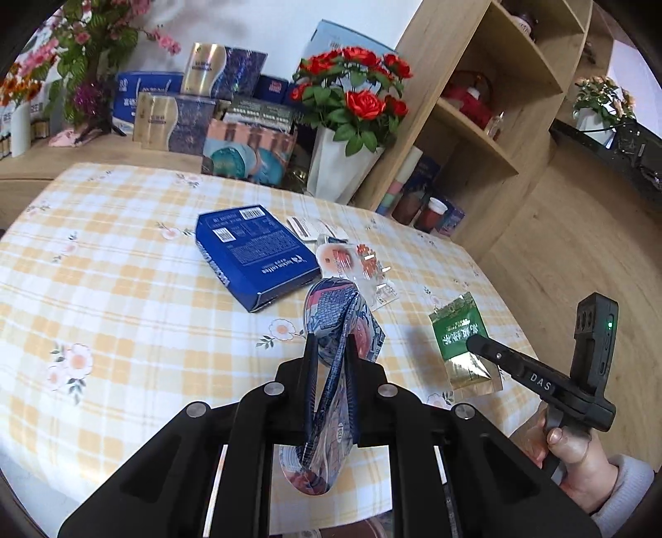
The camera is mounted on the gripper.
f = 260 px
[INFO] the point at (214, 291) camera distance: 28.7 cm.
[INFO] the point at (361, 314) depth estimate: 15.2 cm.
[INFO] the point at (119, 363) z-depth: 17.2 cm.
[INFO] distant one of the point at (503, 357), the point at (290, 145): The point at (290, 145).
